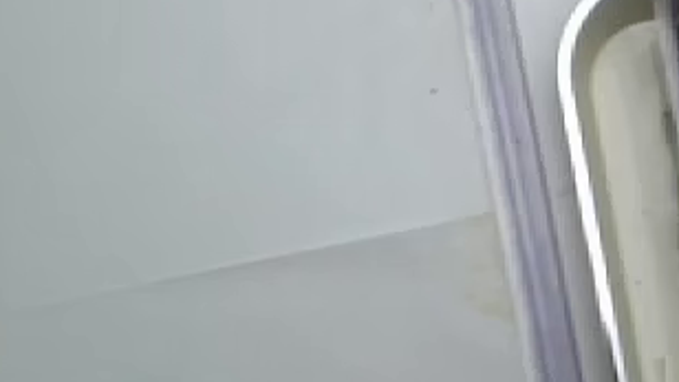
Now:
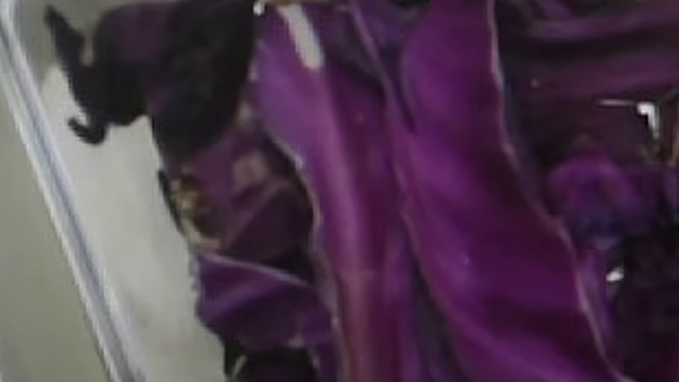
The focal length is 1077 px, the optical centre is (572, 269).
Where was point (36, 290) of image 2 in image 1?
[598, 161]
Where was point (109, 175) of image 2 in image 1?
[637, 103]
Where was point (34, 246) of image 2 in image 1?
[598, 136]
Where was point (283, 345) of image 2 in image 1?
out of view
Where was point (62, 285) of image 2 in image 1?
[606, 163]
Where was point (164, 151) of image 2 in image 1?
out of view
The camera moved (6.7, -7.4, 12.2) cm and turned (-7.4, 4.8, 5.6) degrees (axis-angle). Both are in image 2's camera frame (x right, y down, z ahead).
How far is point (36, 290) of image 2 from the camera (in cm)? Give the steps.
Same point in image 1: (598, 161)
Lens distortion: small
With the camera's turn undone = (598, 161) rotated by (7.4, -4.8, -5.6) degrees = (489, 20)
Shift in x = 489 − 36 = 453 px
Pixels from centre = 489 − 572 = -83 px
Depth = (focal length × move right − pixels from centre × move ahead) / shift = (1077 × 6.7 − (-83) × 12.2) / 453 = (7215.9 − (-1012.6)) / 453 = 8228.5 / 453 = 18.2 cm
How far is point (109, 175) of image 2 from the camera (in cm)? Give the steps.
Same point in image 1: (637, 103)
Lens distortion: small
With the camera's turn undone = (637, 103) rotated by (7.4, -4.8, -5.6) degrees = (523, -44)
Shift in x = 523 − 109 = 414 px
Pixels from centre = 523 − 572 = -49 px
Depth = (focal length × move right − pixels from centre × move ahead) / shift = (1077 × 6.7 − (-49) × 12.2) / 414 = (7215.9 − (-597.8)) / 414 = 7813.7 / 414 = 18.9 cm
